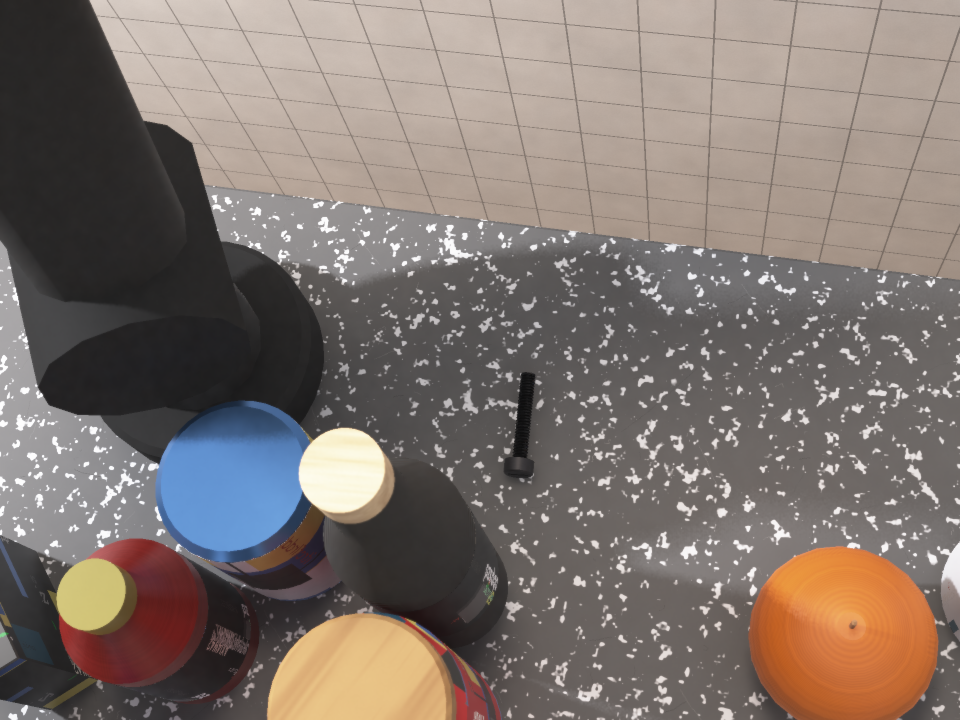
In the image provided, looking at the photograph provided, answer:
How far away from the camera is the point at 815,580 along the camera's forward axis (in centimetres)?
58.7

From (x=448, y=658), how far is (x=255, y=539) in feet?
0.341

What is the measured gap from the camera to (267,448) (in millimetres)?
600

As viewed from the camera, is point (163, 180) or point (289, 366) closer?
point (163, 180)

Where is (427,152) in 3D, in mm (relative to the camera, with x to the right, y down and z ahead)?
(-39, -152, 992)

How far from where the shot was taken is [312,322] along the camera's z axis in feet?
2.335

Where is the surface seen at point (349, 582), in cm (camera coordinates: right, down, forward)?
(-5.2, 8.9, 54.0)

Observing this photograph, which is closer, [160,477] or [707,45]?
[160,477]

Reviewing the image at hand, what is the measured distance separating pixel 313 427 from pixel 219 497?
0.128 meters

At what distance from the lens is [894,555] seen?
654 mm

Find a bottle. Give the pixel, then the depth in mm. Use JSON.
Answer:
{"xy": [404, 537], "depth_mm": 510}

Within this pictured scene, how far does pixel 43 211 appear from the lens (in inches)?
19.17

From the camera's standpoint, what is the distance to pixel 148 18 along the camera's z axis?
888mm

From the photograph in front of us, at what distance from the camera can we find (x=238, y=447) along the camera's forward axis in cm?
60.2

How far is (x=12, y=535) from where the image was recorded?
0.721 metres

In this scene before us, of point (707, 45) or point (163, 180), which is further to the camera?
point (707, 45)

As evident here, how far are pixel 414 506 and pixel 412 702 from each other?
0.078 meters

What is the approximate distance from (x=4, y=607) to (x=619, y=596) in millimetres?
291
